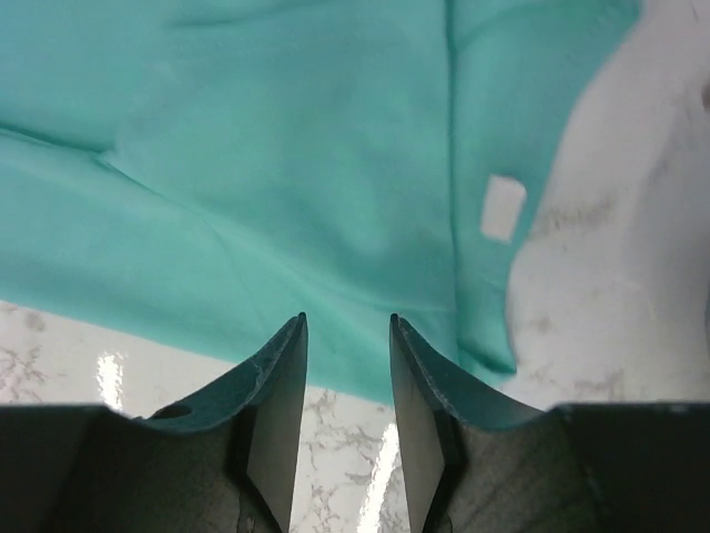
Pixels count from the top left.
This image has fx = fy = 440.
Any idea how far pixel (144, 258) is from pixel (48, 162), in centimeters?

6.9

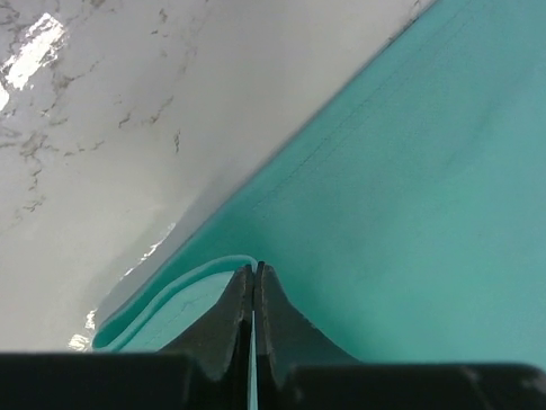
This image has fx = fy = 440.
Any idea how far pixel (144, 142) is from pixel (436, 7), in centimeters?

13.4

